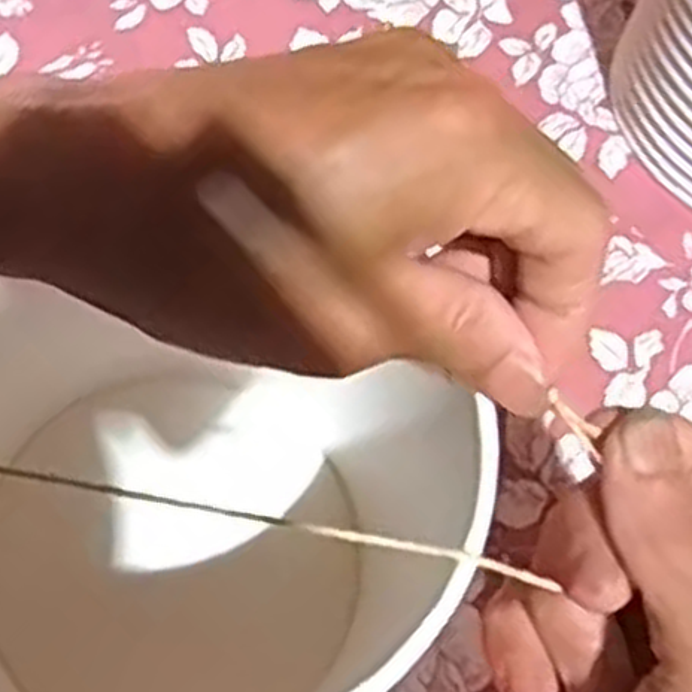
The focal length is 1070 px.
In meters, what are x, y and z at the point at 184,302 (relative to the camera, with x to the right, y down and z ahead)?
(-0.034, -0.009, 0.220)

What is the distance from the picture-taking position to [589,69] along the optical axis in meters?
0.518

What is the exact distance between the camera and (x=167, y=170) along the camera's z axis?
208mm

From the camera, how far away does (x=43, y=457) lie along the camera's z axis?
391mm

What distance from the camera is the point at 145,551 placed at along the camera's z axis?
37.3 centimetres

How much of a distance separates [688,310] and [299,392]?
6.69 inches

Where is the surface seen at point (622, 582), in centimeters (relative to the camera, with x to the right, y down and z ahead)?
(6.0, 5.1, 25.5)

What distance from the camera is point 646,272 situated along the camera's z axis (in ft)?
1.532

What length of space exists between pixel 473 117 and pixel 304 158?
36mm

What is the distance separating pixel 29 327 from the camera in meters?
0.375

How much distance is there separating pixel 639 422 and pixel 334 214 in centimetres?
9.3

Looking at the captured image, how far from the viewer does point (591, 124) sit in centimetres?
50.0

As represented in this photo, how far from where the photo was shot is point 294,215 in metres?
0.212

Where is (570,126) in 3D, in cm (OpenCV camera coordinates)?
(10.2, -10.1, 49.6)

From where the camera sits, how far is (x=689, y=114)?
470mm

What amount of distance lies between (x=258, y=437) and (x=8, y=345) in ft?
0.320

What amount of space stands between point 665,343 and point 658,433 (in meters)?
0.203
